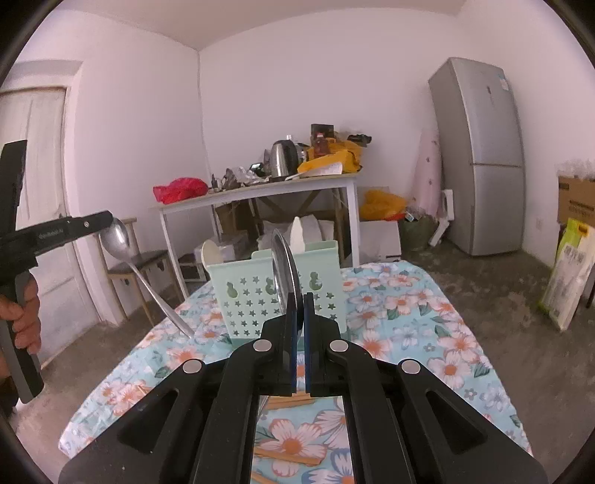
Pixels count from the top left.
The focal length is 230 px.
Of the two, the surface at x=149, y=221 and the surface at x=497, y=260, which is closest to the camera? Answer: the surface at x=497, y=260
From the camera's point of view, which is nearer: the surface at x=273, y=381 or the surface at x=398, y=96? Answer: The surface at x=273, y=381 is the nearer one.
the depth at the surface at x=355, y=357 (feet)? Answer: Its depth is about 0.2 feet.
